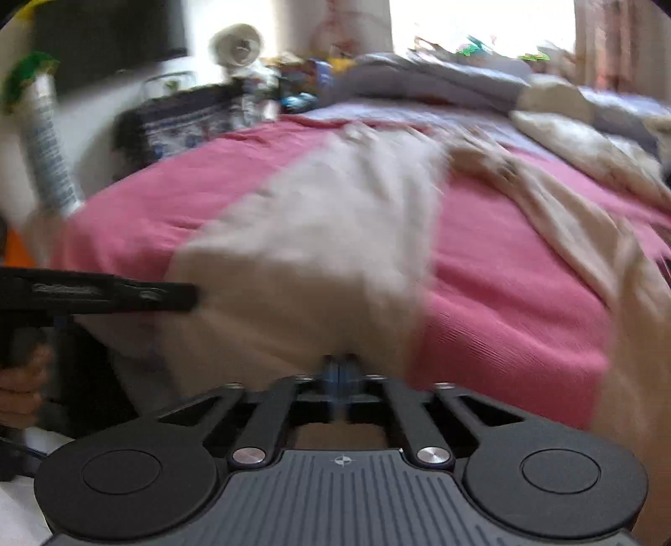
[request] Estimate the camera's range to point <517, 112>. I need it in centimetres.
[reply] about 68.0 cm
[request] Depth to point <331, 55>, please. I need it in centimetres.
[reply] about 202.1 cm
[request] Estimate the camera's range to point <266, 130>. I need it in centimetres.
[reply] about 61.4 cm
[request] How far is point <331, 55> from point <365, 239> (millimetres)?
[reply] about 2621 mm
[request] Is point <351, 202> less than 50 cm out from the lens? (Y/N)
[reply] Y
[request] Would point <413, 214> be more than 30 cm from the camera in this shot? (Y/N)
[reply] N
